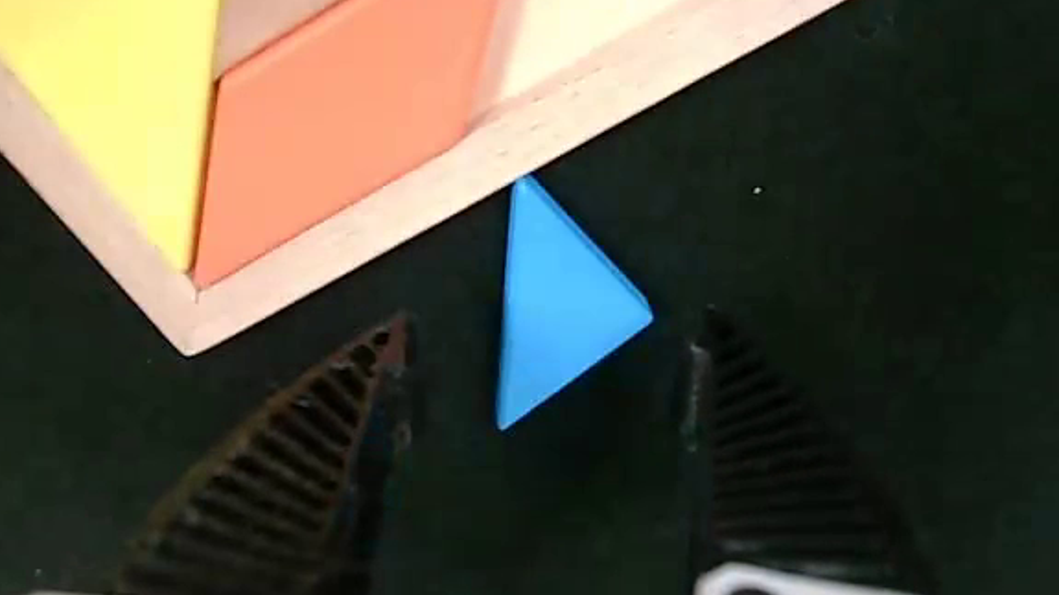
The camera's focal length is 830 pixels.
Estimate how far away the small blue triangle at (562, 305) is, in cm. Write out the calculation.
Physical span ≈ 2.5 cm
Edges: (506, 302), (651, 311)
Apparent span = √((651 − 506)² + (311 − 302)²) = 145 px
Depth = focal length × physical span ÷ apparent span = 830 × 2.5 ÷ 145 = 14.3 cm
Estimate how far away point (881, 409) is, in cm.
16.3
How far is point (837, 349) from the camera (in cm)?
15.6
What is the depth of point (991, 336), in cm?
15.7
